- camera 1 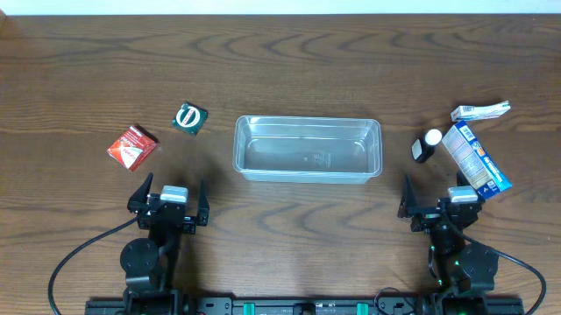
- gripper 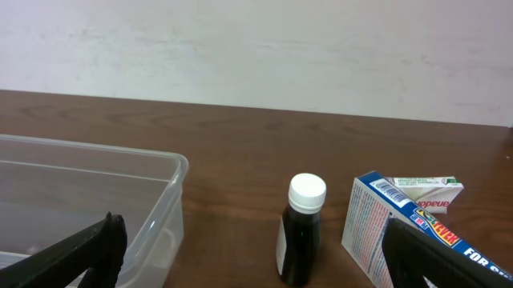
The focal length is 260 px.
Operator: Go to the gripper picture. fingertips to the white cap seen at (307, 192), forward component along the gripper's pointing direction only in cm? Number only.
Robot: 9.5
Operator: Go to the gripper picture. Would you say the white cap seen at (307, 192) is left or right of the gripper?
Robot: right
